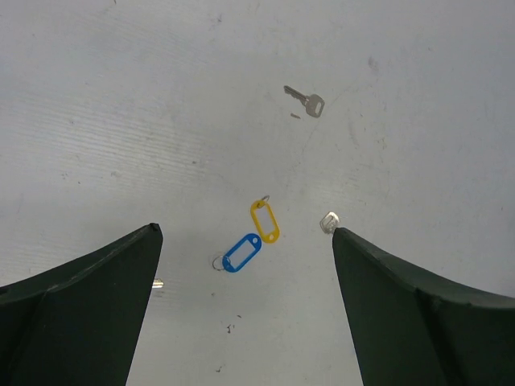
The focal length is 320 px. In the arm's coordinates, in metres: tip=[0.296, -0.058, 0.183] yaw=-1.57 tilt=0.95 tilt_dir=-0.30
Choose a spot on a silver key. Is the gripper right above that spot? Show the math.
Silver key: pixel (311, 100)
Going straight down, the gripper lands at: (185, 215)
Error right in the image ≈ 0.138 m
Error up in the image ≈ 0.127 m
Image right, in the arm's axes = (cos(yaw), sin(yaw)) = (cos(-1.57), sin(-1.57)) = (0.001, -1.000)
Image up, in the arm's axes = (-sin(yaw), cos(yaw)) = (1.000, 0.001)
Move = error right × image right + error up × image up = 0.138 × (0.001, -1.000) + 0.127 × (1.000, 0.001) = (0.127, -0.138) m
Target = tip + move = (0.296, -0.058) + (0.127, -0.138) = (0.423, -0.196) m
Distance to move = √(0.127² + (-0.138)²) = 0.188 m
Lined up (within 0.02 m)? 0.188 ≥ 0.02, so no
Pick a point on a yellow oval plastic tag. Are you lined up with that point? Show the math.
Yellow oval plastic tag: pixel (261, 213)
Going straight down, the gripper lands at: (185, 215)
Error right in the image ≈ 0.080 m
Error up in the image ≈ 0.001 m
Image right, in the arm's axes = (cos(yaw), sin(yaw)) = (cos(-1.57), sin(-1.57)) = (0.001, -1.000)
Image up, in the arm's axes = (-sin(yaw), cos(yaw)) = (1.000, 0.001)
Move = error right × image right + error up × image up = 0.080 × (0.001, -1.000) + 0.001 × (1.000, 0.001) = (0.001, -0.080) m
Target = tip + move = (0.296, -0.058) + (0.001, -0.080) = (0.297, -0.138) m
Distance to move = √(0.001² + (-0.080)²) = 0.080 m
Lined up (within 0.02 m)? 0.080 ≥ 0.02, so no
